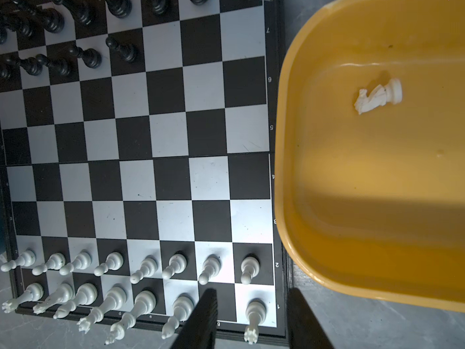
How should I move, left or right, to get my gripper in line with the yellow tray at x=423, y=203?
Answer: Right.
